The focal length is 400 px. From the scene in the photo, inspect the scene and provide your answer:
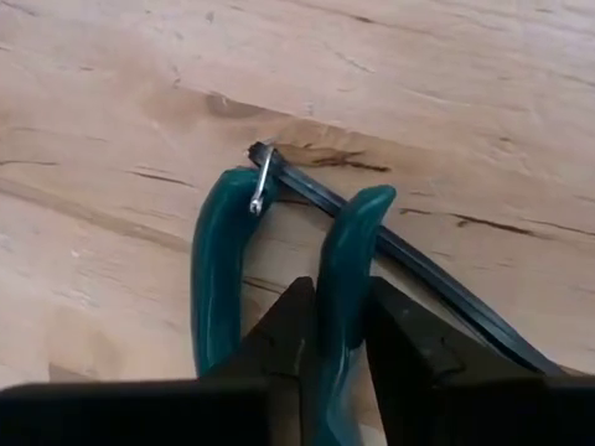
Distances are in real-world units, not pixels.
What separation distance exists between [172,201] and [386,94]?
0.061m

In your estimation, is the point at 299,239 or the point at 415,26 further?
the point at 299,239

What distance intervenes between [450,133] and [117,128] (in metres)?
0.082

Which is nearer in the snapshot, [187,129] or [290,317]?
[290,317]

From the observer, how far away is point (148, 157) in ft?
0.345

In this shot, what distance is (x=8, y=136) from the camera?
0.115 m

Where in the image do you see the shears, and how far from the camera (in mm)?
(345, 268), 91 mm

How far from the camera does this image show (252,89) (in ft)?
0.301

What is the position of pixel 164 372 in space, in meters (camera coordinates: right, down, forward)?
(-0.043, 0.048, 0.130)

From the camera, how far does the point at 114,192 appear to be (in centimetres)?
11.2

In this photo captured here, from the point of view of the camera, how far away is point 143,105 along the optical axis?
101mm

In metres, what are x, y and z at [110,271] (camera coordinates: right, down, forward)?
(-0.056, 0.015, 0.122)

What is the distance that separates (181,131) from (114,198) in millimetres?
30

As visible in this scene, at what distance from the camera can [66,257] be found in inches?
4.90

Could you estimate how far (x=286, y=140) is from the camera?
0.094 metres

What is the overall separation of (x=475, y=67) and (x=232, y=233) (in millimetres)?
65

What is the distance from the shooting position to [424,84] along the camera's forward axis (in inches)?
3.22
